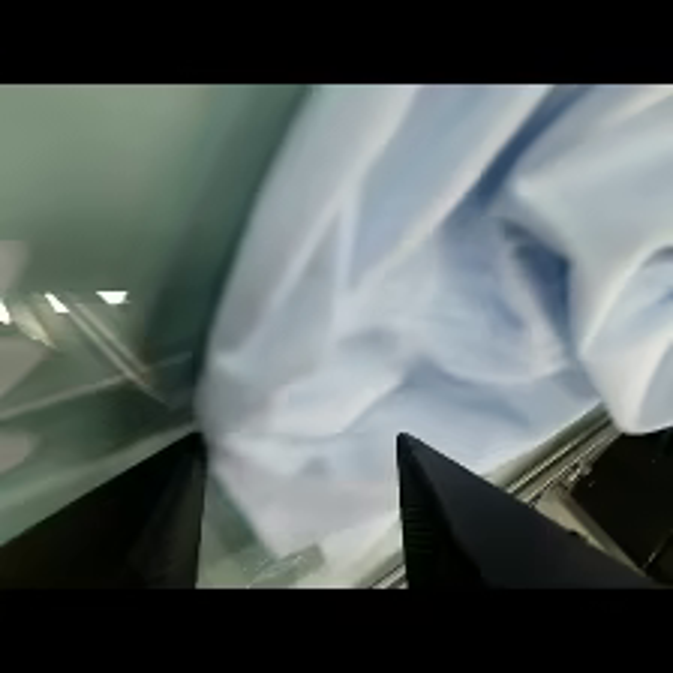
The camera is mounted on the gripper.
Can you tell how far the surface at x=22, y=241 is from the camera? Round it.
About 5 in from the camera.

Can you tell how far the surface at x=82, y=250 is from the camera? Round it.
About 5 in from the camera.

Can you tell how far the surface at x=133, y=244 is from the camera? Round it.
About 5 in from the camera.

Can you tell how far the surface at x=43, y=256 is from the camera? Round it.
About 5 in from the camera.

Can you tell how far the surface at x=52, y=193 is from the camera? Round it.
About 5 in from the camera.

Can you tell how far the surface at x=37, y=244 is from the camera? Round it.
About 5 in from the camera.

